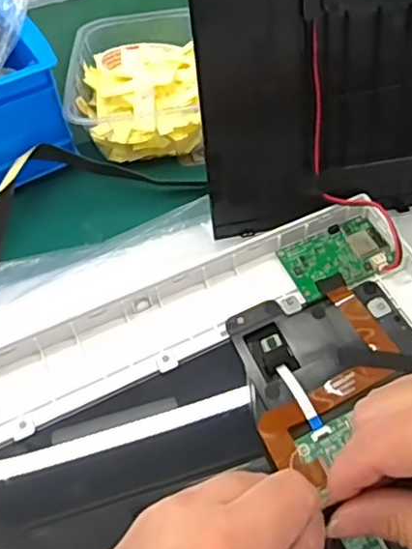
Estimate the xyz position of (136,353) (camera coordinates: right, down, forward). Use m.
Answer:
(-0.037, 0.040, 0.344)

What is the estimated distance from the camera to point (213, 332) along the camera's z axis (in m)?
0.35

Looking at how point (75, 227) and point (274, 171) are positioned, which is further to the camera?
point (75, 227)

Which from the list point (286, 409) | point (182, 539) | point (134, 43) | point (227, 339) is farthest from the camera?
point (134, 43)

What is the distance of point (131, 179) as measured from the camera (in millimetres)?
429

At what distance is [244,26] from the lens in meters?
0.30

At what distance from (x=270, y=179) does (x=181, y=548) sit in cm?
21.3

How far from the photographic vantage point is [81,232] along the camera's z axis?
0.41 metres

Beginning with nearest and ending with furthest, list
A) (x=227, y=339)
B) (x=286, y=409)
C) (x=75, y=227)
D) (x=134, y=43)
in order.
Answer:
(x=286, y=409) → (x=227, y=339) → (x=75, y=227) → (x=134, y=43)

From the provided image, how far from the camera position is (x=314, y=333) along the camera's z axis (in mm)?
336

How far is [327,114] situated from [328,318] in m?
0.12

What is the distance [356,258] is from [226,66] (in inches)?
5.46

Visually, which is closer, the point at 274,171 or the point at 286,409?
the point at 286,409

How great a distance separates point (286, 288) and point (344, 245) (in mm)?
47

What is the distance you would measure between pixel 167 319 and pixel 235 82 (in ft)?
0.45

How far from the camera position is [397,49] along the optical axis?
1.059 ft

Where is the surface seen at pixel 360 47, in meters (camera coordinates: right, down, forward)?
(0.087, -0.126, 0.317)

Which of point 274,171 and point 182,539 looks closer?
point 182,539

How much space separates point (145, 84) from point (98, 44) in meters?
0.09

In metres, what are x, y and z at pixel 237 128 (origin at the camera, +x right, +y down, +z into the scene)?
(0.018, -0.083, 0.332)

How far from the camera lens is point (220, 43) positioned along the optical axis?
30.0 centimetres

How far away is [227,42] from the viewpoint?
0.985ft

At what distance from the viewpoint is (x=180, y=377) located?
0.33 metres
